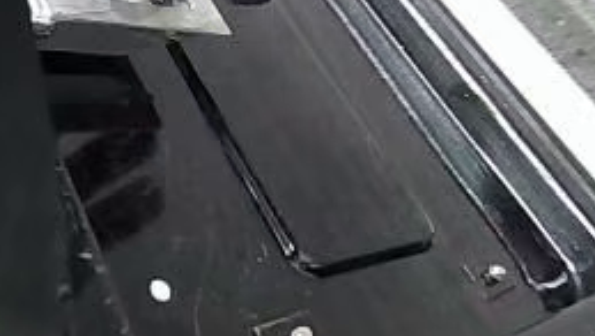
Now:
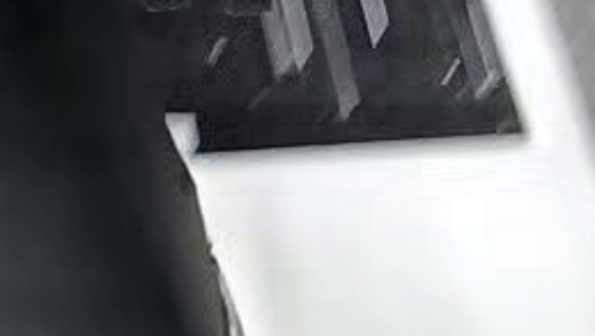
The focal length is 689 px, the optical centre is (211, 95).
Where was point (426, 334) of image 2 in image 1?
out of view
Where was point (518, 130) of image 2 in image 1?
out of view
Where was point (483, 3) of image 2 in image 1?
[591, 170]
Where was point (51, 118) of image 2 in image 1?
on the gripper
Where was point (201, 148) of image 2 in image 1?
out of view
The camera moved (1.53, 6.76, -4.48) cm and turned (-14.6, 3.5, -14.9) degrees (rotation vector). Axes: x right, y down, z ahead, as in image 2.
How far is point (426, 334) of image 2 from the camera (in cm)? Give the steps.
Same point in image 1: out of view, so can't triangulate
Depth ≈ 36.4 cm
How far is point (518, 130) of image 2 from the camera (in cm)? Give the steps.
Same point in image 1: out of view, so can't triangulate
Depth ≈ 54.2 cm
